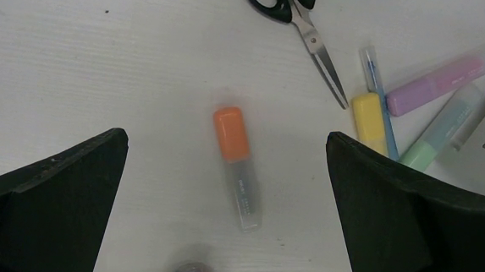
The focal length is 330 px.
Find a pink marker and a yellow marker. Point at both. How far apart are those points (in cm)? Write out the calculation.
Pink marker: pixel (480, 62), depth ≈ 30.7 cm
Yellow marker: pixel (367, 106), depth ≈ 28.9 cm
Difference across the image ≈ 12.1 cm
Depth difference = 30.7 - 28.9 = 1.8 cm
Total distance = √(difference across the image² + depth difference²) = √(12.1² + 1.8²) = 12.2 cm
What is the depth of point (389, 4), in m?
0.29
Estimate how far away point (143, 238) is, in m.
0.29
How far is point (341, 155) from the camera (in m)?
0.13
